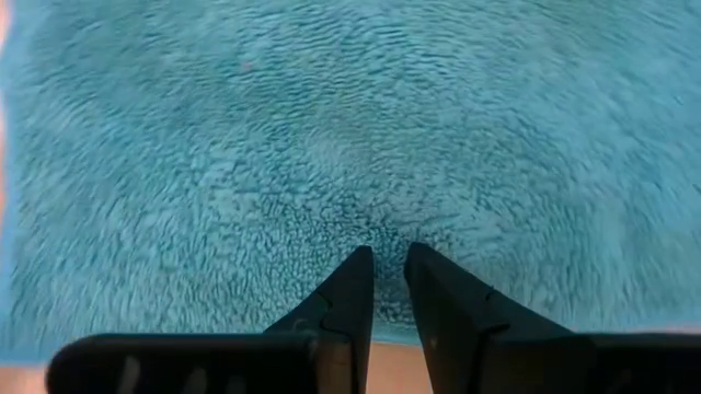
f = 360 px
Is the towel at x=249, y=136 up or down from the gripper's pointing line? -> up
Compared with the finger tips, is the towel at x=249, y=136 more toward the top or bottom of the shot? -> Top
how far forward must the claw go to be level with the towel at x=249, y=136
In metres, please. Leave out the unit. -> 0.014
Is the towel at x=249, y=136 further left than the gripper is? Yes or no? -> Yes
